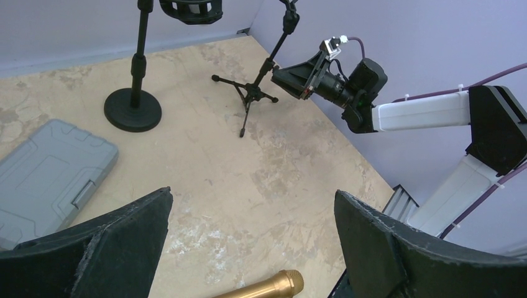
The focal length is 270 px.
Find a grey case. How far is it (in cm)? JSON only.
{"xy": [55, 169], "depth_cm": 39.7}
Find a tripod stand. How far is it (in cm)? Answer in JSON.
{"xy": [255, 95], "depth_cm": 69.2}
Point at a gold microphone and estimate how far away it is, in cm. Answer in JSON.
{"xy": [282, 285], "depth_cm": 46.6}
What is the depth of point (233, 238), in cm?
51.4
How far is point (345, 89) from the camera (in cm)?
59.1
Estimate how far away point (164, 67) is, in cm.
66.7
